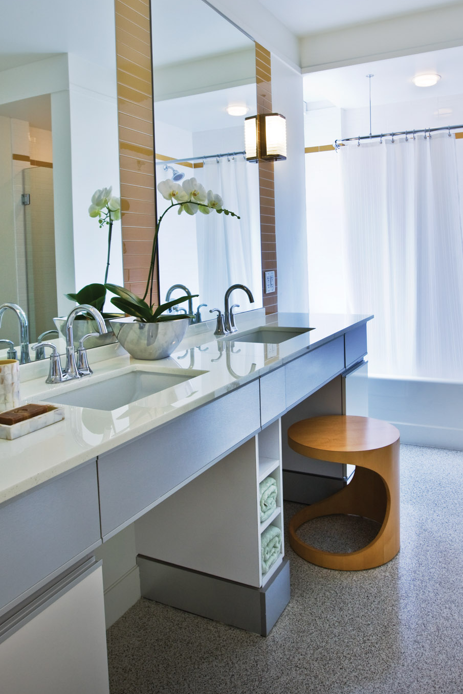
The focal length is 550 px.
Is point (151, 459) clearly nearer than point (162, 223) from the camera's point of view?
Yes

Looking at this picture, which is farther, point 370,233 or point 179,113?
point 370,233

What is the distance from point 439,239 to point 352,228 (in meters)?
0.57

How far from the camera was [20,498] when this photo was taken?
2.88 ft

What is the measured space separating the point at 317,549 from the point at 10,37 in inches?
81.2

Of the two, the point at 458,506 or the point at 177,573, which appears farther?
the point at 458,506

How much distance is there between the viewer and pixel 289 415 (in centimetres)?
274

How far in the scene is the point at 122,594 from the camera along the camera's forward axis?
1964mm

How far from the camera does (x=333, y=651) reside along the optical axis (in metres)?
1.73

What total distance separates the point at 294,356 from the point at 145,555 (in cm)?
88

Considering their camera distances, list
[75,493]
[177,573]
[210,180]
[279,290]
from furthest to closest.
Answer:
[279,290] > [210,180] > [177,573] > [75,493]

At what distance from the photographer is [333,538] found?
7.90 feet

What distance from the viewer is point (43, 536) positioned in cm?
93

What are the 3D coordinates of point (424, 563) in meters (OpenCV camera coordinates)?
(0.74, 0.82, 2.16)

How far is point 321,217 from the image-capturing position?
14.6ft

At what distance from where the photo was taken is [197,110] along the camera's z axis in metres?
2.33

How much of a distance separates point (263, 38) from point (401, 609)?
8.86 feet

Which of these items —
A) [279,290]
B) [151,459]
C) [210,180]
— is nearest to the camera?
[151,459]

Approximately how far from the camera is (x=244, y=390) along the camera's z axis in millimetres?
1502

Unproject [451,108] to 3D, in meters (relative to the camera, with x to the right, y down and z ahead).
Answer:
(1.72, -1.86, 3.98)

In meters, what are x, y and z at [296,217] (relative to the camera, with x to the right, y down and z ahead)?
(0.42, -0.83, 3.41)

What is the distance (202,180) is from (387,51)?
1543mm

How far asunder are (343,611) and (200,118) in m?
2.02
